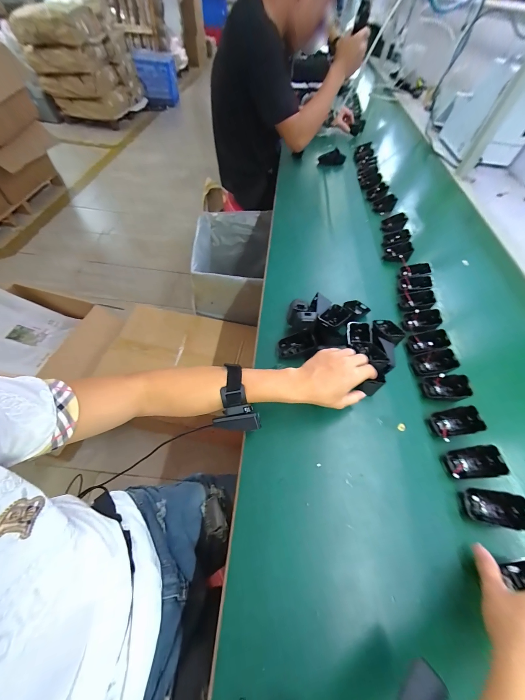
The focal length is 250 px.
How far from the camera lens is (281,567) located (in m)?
0.321

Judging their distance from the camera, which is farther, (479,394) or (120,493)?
(479,394)

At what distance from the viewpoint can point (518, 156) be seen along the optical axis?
999 mm

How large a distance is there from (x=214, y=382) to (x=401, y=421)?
12.73 inches

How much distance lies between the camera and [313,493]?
0.364 meters

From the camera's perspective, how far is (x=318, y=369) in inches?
14.46

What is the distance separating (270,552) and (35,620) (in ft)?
0.813

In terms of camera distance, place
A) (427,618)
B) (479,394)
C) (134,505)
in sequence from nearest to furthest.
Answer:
(427,618), (134,505), (479,394)

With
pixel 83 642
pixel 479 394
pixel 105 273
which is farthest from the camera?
pixel 105 273

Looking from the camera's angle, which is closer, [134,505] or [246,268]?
[134,505]

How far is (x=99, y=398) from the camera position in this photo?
0.308 meters

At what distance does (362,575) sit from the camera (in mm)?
313

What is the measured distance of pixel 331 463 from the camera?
1.267ft

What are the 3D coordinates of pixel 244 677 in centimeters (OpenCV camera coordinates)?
(-1.9, 35.0, 26.9)

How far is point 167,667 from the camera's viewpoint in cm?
34.4

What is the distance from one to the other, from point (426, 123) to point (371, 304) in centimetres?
128.7

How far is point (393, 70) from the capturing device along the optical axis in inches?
67.76

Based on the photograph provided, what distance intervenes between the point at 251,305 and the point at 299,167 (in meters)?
0.621

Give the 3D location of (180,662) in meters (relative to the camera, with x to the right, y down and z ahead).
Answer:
(-0.115, 0.442, 0.357)

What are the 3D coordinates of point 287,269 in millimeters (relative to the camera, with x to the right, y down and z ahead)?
(83, -272, 854)

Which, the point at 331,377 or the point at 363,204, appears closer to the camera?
the point at 331,377

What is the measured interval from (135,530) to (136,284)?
1768 mm

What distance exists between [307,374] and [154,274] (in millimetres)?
1718
